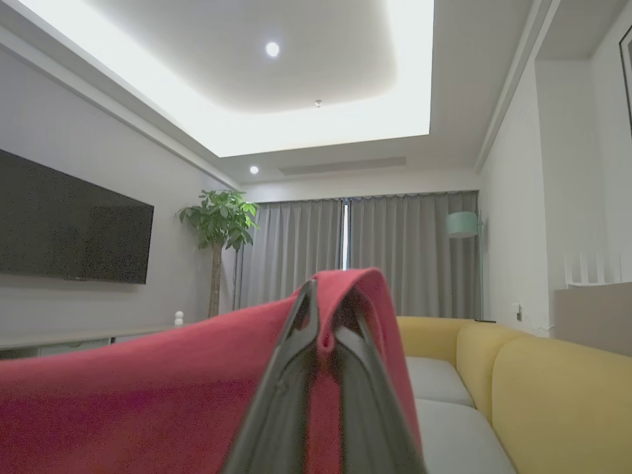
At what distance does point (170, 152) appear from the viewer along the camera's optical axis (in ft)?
10.870

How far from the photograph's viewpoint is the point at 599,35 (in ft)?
5.156

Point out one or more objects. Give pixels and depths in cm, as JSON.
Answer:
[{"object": "yellow sofa", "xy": [592, 395], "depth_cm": 58.8}]

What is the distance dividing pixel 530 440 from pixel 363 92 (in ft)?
8.693

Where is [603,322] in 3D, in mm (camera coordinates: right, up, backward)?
(1011, -297, -1072)

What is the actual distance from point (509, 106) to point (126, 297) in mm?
3330

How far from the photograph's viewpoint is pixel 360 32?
86.46 inches

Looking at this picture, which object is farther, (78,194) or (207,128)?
(207,128)

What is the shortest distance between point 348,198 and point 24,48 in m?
3.032

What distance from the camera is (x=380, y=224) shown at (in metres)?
3.823

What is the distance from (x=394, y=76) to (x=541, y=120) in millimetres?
1195

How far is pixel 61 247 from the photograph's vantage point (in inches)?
86.10

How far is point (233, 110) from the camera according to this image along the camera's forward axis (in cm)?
314.5

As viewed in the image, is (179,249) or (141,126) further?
(179,249)

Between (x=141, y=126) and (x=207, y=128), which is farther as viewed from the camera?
(x=207, y=128)

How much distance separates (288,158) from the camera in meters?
3.715

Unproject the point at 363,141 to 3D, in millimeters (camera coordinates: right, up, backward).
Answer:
(465, 930, -3233)

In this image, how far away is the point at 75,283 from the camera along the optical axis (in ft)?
7.595
